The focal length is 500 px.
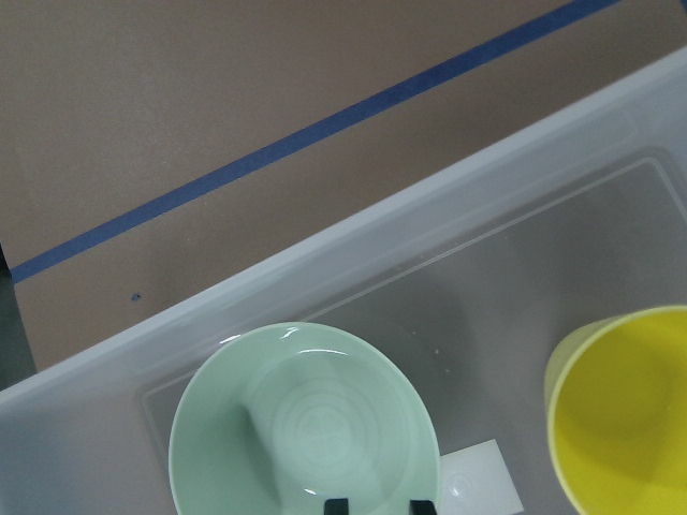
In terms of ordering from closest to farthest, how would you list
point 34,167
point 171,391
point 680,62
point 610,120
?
point 680,62 < point 610,120 < point 171,391 < point 34,167

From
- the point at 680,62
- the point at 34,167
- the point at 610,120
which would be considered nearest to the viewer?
the point at 680,62

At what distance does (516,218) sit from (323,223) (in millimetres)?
97

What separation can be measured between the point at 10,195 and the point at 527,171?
306mm

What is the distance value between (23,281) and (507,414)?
290 millimetres

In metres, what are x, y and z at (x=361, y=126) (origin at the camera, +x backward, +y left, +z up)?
(-0.263, -0.009, 0.071)

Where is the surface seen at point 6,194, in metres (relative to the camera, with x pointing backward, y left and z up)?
(-0.312, 0.212, 0.041)

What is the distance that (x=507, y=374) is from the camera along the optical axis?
0.782 ft

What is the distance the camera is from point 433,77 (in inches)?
10.05

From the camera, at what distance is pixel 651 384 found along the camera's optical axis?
0.223 m

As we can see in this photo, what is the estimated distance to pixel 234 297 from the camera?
0.568 feet

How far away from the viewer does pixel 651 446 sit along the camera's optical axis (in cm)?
21.5

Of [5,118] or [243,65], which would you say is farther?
[5,118]

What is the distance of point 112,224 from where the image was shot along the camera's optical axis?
29.4 cm

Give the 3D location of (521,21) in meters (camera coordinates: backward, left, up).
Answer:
(-0.247, -0.088, 0.118)

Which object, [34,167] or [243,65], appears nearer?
[243,65]

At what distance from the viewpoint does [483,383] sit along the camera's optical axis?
241 mm

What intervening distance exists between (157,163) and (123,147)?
0.025m

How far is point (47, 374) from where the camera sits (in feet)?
0.596

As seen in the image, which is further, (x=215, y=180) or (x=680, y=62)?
(x=215, y=180)

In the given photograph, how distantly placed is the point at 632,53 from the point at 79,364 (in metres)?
0.273

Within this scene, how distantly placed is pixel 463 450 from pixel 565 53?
7.82 inches

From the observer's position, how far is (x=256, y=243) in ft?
0.894
